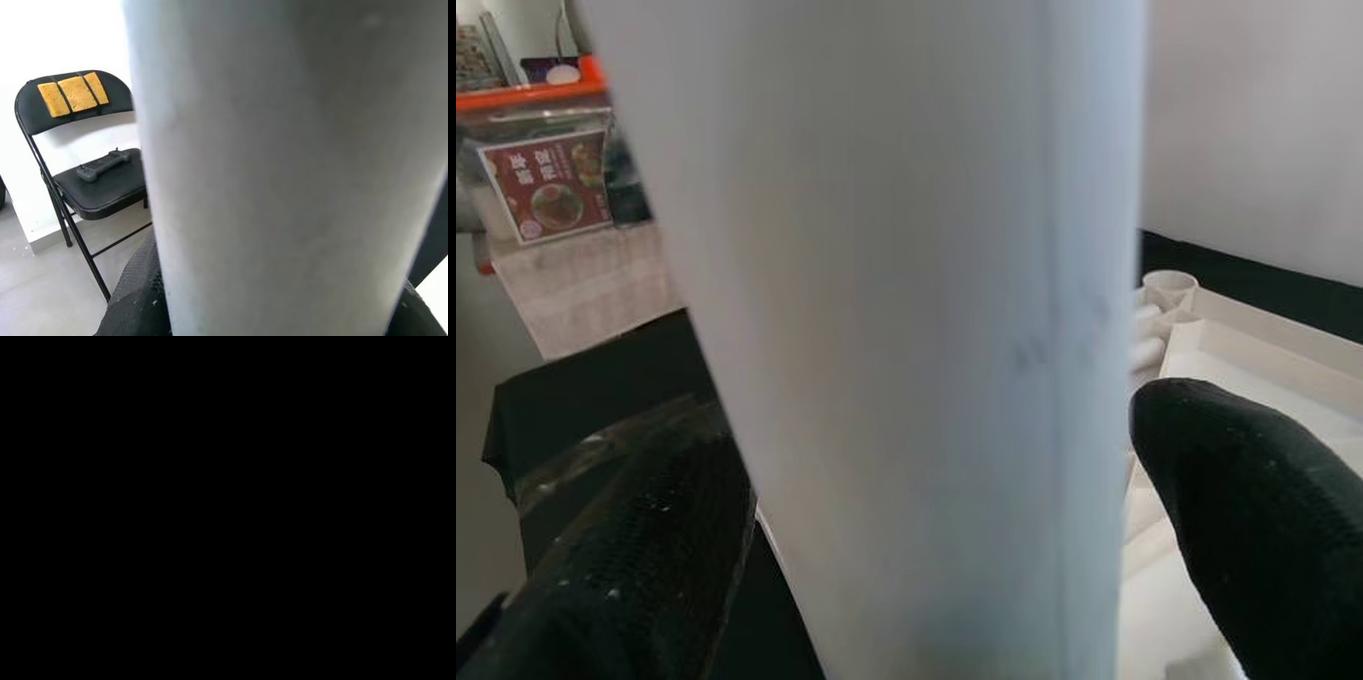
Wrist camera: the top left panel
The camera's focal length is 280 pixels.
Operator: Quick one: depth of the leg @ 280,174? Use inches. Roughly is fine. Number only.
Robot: 2
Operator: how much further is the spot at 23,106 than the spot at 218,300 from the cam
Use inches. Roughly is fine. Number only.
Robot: 31
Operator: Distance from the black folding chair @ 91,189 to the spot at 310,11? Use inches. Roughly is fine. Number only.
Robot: 38
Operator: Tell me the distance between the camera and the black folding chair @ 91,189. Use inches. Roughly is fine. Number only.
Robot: 35
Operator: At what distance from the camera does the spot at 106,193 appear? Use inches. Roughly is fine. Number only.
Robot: 35
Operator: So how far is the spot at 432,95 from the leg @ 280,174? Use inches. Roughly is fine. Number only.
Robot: 1
